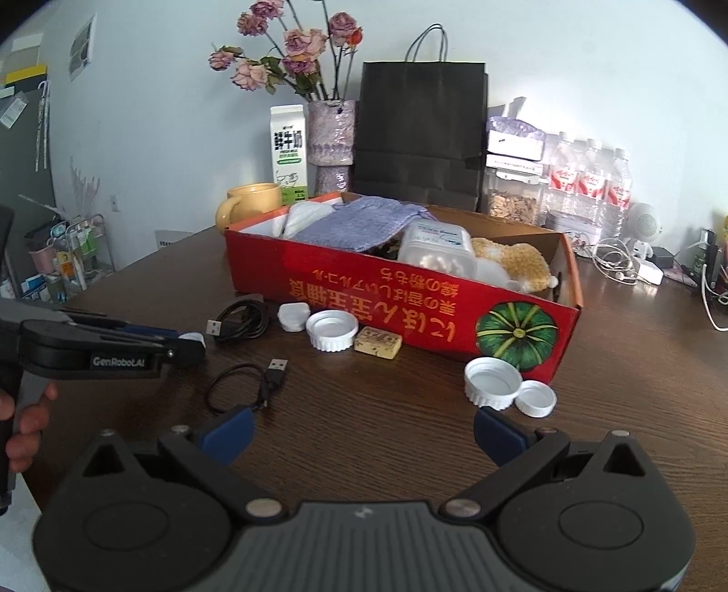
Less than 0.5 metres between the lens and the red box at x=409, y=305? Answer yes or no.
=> Yes
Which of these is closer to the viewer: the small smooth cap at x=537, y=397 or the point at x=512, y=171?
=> The small smooth cap at x=537, y=397
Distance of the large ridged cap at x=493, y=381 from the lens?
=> 22.4 centimetres
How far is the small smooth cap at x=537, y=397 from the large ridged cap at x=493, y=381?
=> 3.5 centimetres
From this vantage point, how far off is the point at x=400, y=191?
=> 63.2 centimetres
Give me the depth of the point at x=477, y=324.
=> 23.5 centimetres
